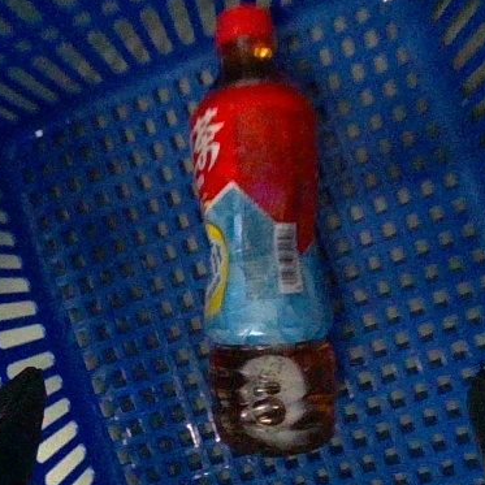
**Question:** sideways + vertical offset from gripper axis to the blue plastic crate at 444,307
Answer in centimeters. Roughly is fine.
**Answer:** Move the gripper 12 centimeters to the right and 9 centimeters down.

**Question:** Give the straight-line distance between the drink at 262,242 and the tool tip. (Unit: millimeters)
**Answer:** 153 millimeters, roughly.

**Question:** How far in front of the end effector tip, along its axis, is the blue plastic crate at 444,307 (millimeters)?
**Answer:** It's 168 millimeters.

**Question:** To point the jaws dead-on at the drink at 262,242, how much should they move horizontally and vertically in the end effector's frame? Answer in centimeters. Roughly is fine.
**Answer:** The in-plane displacement from the gripper axis to the drink at 262,242 amounts to 2 centimeters to the right and 4 centimeters down.

